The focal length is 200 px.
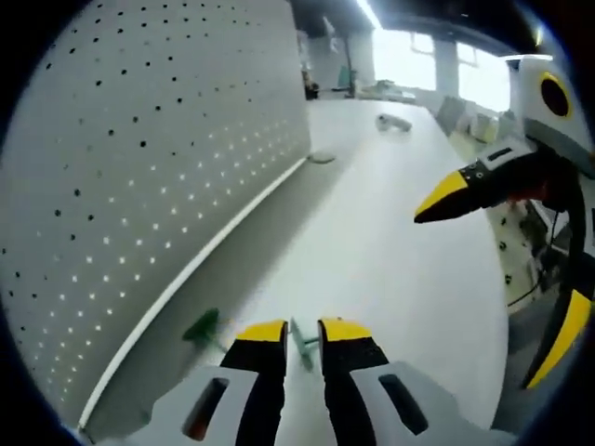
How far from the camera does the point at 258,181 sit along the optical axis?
0.956 feet

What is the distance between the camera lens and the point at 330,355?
0.213 ft

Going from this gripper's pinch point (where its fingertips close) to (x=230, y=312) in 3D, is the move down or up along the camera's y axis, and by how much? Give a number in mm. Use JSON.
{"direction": "down", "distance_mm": 30}

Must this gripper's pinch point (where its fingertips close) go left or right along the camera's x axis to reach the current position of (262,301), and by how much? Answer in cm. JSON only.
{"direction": "left", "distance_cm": 3.2}

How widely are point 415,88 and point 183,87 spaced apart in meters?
4.773

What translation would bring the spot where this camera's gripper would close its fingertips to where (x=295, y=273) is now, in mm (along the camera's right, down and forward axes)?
(-3, -4, 69)

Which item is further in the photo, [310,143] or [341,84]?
[341,84]

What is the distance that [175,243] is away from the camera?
184 millimetres

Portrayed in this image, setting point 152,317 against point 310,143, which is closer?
point 152,317

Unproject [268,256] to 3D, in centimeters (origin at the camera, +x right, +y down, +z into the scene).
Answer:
(-3.5, 3.3, 21.5)

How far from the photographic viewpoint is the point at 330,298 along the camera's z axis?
0.548ft

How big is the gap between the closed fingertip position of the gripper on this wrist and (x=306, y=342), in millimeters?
40

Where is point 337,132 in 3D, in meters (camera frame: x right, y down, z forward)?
(0.117, -0.294, 0.557)

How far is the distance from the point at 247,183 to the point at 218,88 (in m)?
0.139

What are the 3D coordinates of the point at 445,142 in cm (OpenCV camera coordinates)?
(45.9, -26.7, 45.6)

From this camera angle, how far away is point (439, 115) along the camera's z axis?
75.0 centimetres

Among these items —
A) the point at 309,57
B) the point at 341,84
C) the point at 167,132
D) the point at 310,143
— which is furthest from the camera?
the point at 309,57

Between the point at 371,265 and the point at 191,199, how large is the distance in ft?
0.665

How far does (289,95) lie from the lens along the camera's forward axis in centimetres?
29.5

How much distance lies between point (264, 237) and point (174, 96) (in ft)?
0.637

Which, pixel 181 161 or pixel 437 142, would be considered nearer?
pixel 181 161

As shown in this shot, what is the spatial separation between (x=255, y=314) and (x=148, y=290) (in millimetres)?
122

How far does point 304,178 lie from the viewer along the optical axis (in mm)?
340

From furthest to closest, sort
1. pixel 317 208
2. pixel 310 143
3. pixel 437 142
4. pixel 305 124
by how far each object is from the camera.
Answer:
pixel 437 142
pixel 310 143
pixel 305 124
pixel 317 208

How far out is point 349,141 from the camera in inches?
18.76

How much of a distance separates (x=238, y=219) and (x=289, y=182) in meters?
0.117

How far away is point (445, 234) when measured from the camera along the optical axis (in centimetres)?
19.8
